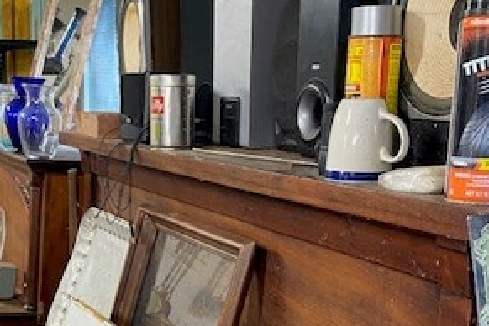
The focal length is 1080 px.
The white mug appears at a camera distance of 1.39 m.
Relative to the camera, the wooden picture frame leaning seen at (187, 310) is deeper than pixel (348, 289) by 0.41 m.
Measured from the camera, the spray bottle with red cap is 1.22 m away.
